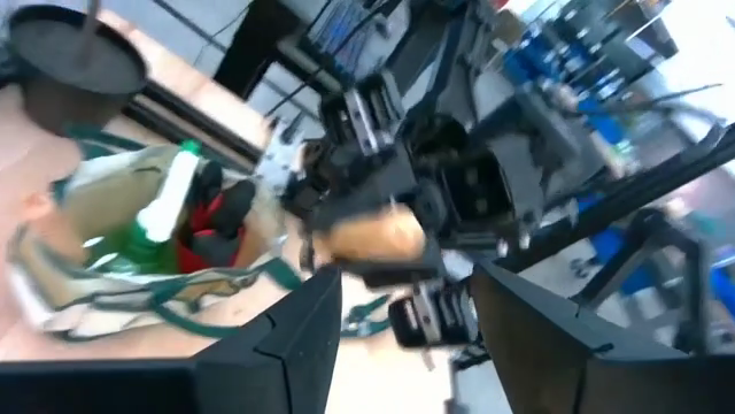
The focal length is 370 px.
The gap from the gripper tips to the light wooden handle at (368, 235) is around 0.07 m.
